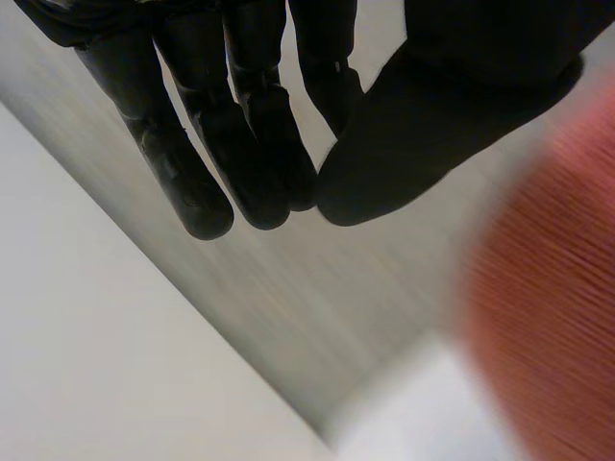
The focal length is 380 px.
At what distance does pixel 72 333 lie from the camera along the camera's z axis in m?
0.391

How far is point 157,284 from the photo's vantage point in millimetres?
548

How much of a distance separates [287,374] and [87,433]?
0.317 meters

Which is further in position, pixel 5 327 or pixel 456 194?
pixel 456 194

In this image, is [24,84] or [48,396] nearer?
[48,396]

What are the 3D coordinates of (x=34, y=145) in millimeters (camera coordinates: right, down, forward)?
(-414, -133, 564)

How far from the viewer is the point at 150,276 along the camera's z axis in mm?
550

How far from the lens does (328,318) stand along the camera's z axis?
0.581 metres

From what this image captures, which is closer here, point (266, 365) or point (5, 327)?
point (5, 327)

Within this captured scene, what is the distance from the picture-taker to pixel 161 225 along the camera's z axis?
0.580 m

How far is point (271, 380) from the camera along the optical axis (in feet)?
1.957

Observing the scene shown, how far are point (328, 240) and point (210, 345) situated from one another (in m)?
0.229

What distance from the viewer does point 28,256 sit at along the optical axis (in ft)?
1.382

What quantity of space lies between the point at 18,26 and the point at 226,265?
47.5 centimetres

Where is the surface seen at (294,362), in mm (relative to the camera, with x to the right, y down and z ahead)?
(-22, 203, 593)

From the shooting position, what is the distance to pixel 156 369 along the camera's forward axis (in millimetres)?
429

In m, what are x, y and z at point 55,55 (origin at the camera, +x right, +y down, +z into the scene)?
(-0.381, -0.269, 0.563)

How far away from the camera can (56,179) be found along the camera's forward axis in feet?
1.786

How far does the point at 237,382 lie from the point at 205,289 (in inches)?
5.91

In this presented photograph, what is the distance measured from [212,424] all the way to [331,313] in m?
0.230

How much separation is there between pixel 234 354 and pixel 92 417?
0.812 ft
